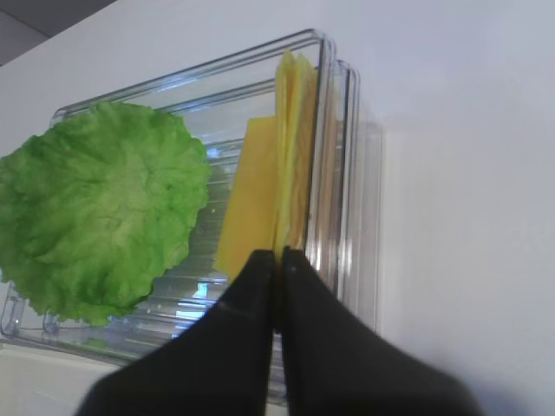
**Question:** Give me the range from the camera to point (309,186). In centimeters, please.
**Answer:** roughly 14.4 centimeters

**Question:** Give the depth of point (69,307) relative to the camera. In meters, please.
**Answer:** roughly 0.240 meters

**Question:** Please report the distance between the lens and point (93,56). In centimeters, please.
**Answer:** roughly 41.5 centimeters

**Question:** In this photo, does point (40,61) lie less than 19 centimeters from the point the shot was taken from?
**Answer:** no

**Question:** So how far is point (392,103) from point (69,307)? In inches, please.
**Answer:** roughly 8.2 inches

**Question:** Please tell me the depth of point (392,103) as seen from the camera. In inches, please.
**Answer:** roughly 8.7 inches

